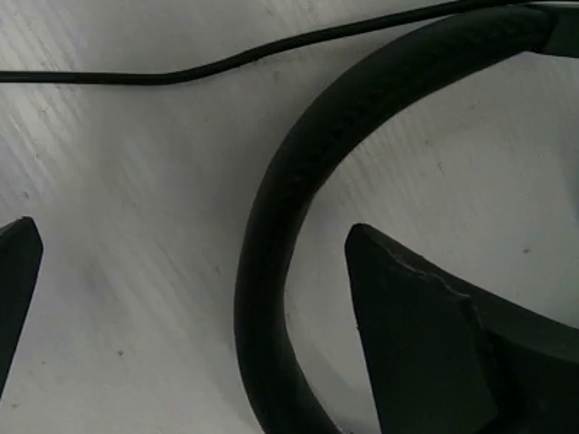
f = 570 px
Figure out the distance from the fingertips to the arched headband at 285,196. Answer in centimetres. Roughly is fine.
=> That's about 3 cm.
